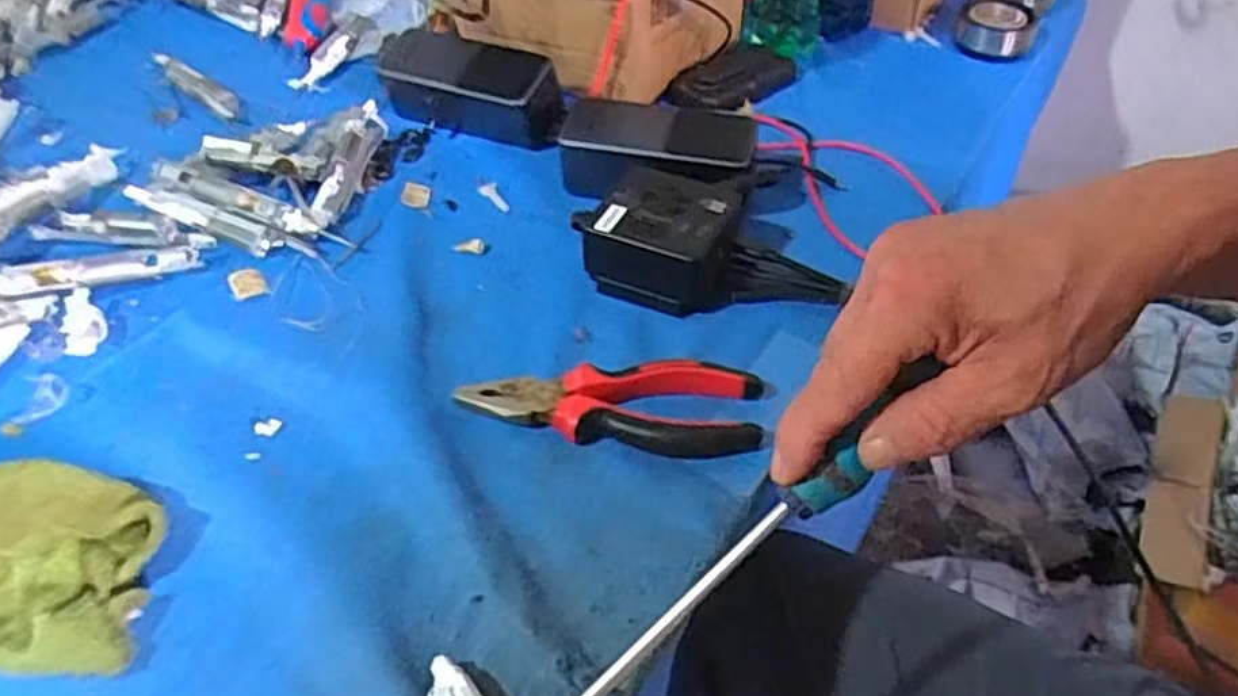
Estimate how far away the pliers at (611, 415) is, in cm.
45.4
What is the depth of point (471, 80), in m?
0.609
